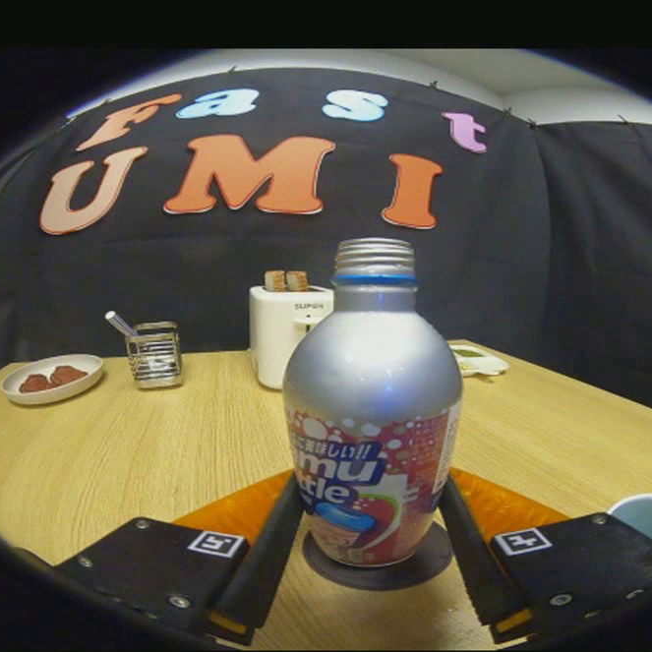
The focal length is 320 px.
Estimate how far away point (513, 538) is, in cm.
7.0
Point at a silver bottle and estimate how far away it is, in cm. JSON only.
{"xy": [373, 378], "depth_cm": 9.5}
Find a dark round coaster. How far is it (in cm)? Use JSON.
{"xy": [438, 558], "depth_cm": 14.8}
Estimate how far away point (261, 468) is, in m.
0.24
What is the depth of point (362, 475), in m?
0.10
